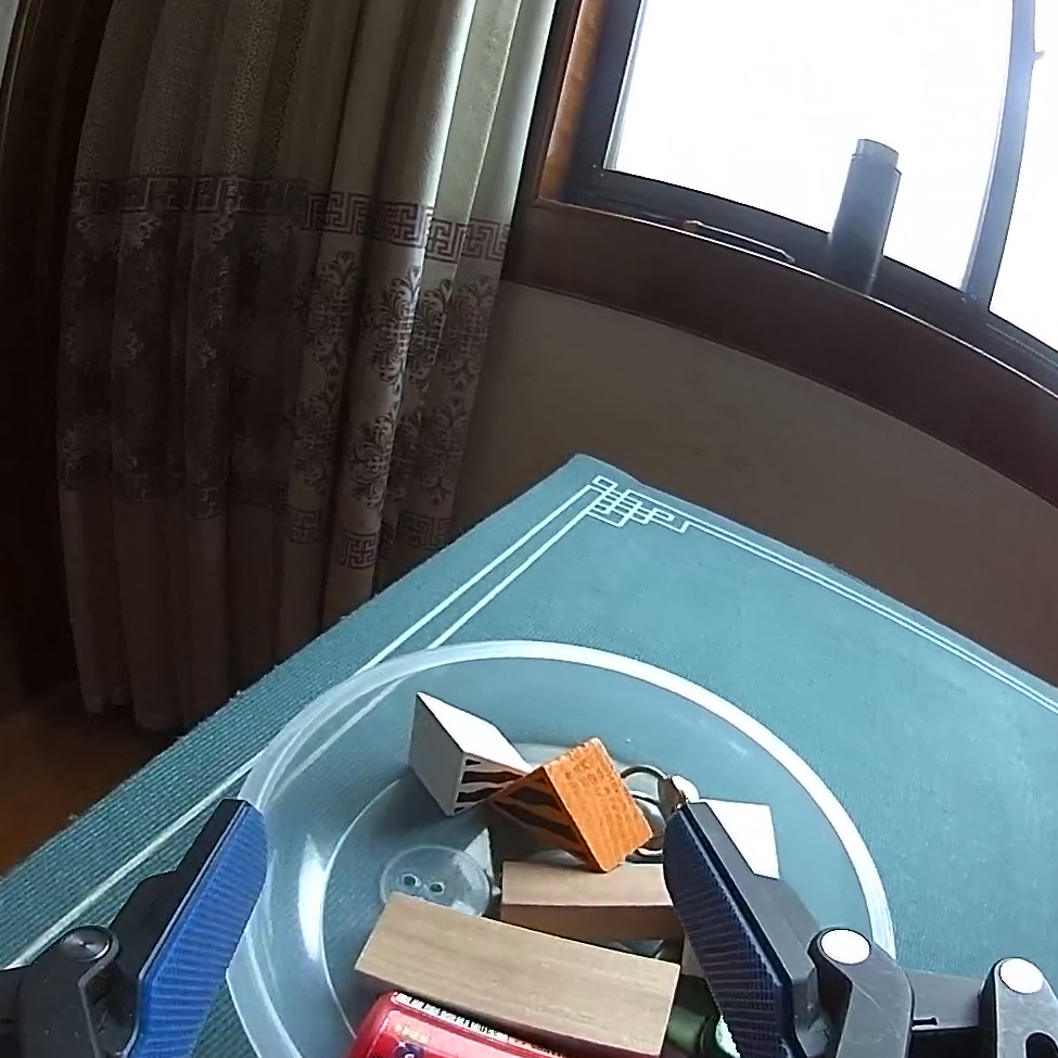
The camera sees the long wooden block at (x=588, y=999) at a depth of 158 mm.
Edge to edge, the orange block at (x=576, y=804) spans 35 mm.
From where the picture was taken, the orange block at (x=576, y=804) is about 212 mm away.
